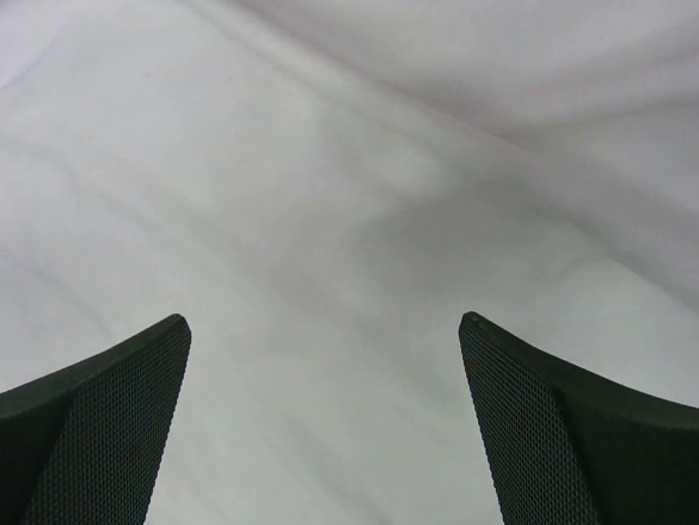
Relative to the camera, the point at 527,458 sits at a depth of 0.096 m.
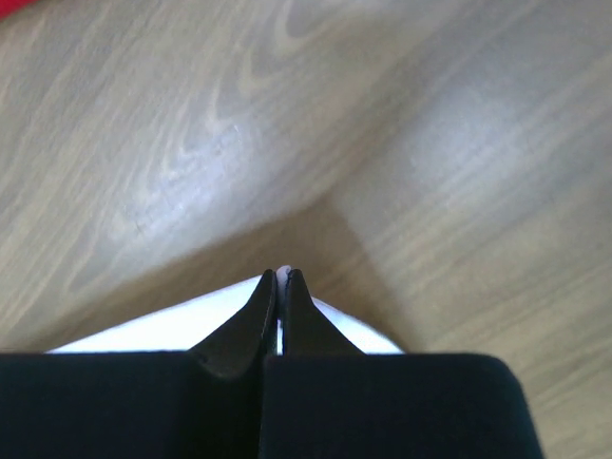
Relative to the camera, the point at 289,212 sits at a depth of 0.193 m.
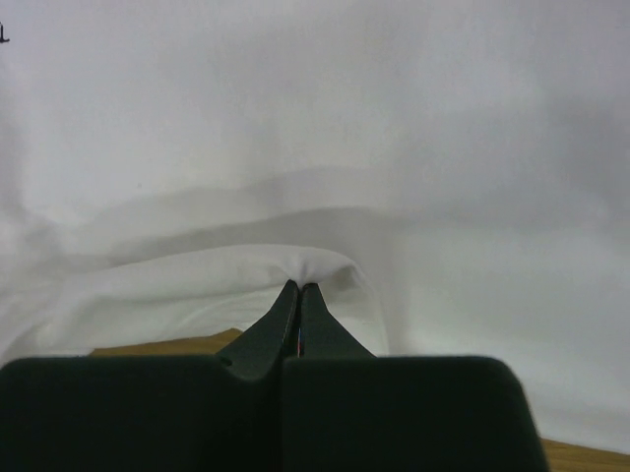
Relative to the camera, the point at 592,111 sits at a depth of 0.133 m.
